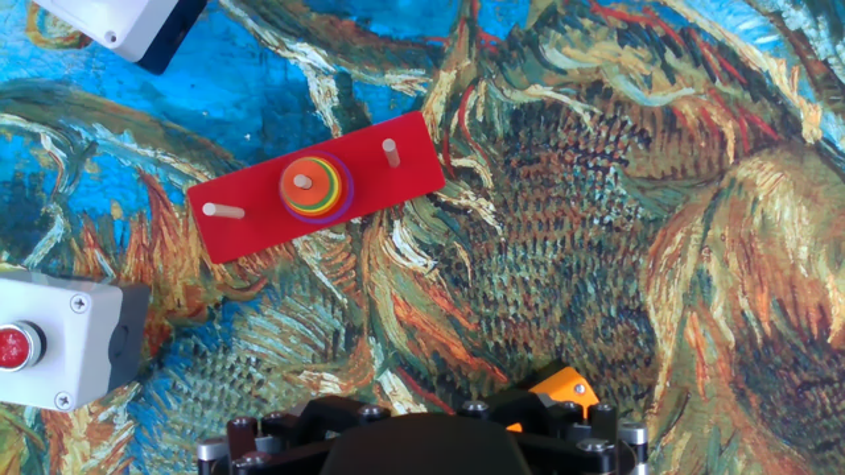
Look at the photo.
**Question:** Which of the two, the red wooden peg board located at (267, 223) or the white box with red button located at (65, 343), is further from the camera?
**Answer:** the red wooden peg board

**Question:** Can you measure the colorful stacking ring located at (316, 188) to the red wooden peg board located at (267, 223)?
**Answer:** around 0.064 m

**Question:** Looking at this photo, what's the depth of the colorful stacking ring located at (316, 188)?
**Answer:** around 0.382 m

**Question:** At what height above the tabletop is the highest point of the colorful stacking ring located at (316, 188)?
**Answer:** around 0.067 m

